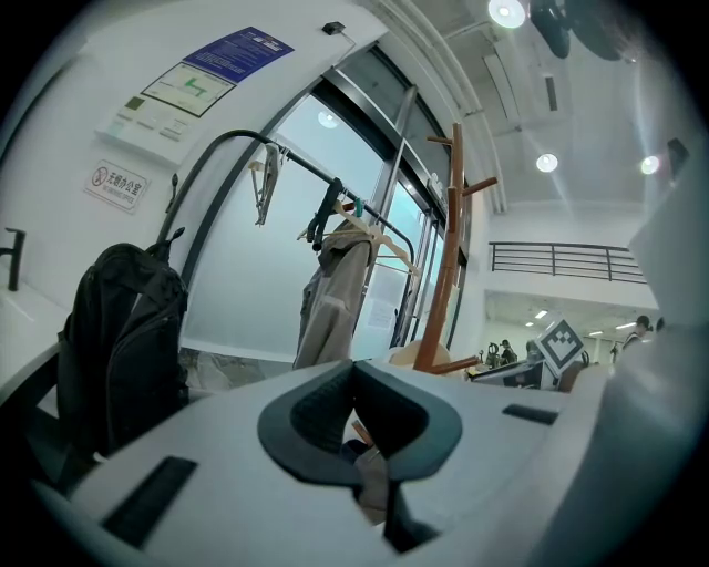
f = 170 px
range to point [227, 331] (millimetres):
696
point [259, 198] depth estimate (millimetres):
436
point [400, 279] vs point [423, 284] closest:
point [400, 279]
